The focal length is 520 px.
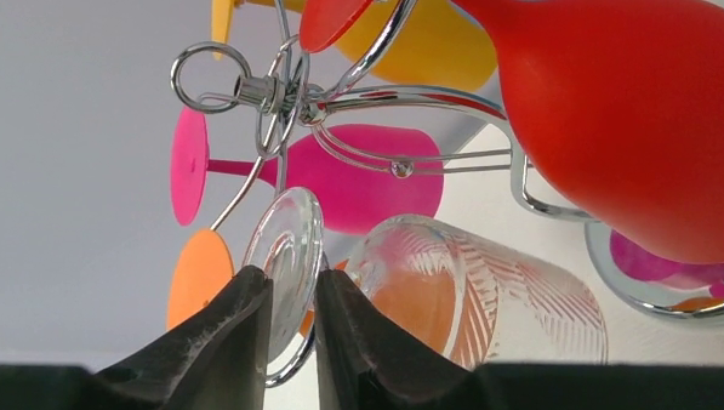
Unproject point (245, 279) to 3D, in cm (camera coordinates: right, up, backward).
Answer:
(-2.8, -1.8, -12.3)

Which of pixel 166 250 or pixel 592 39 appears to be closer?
pixel 592 39

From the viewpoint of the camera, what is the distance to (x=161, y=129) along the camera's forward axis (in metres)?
0.540

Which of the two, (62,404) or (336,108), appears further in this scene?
(336,108)

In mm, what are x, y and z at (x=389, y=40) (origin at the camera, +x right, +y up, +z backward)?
(6, 39, -126)

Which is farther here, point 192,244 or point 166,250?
point 166,250

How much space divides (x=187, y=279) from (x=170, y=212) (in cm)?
45.0

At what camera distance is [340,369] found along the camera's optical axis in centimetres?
9.0

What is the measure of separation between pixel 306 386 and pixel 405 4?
0.786 metres

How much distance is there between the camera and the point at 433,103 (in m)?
0.234

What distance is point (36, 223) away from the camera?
633mm

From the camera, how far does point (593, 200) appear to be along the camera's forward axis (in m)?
0.180

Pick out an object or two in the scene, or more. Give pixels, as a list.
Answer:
- clear wine glass [483, 296]
- wine glass rack [262, 91]

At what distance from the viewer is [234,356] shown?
0.088 meters

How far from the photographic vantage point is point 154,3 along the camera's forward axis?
16.49 inches

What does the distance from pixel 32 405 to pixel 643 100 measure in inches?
6.56

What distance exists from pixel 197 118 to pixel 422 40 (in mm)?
133

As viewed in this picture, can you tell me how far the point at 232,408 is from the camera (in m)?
0.082
